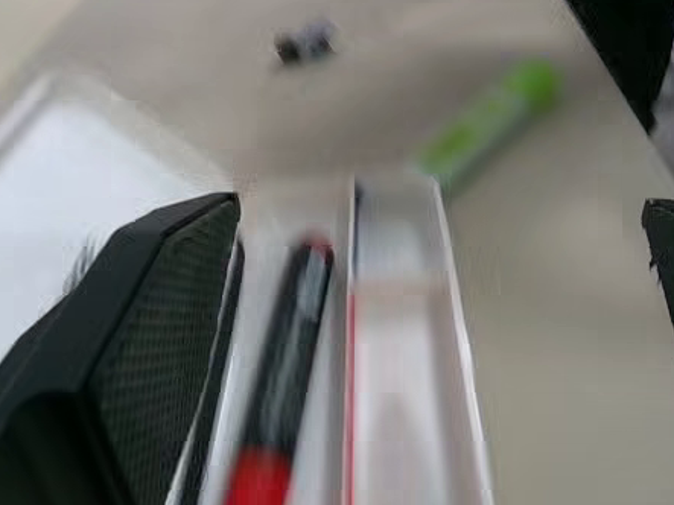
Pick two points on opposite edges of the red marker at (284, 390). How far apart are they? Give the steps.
Real size ≈ 1.5 cm
Opposite edges: (256, 384), (305, 396)
Size in the image = sqrt((305 - 256)^2 + (396 - 384)^2) = 50 px
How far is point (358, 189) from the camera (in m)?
0.263
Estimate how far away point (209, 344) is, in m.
0.087
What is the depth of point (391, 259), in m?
0.232
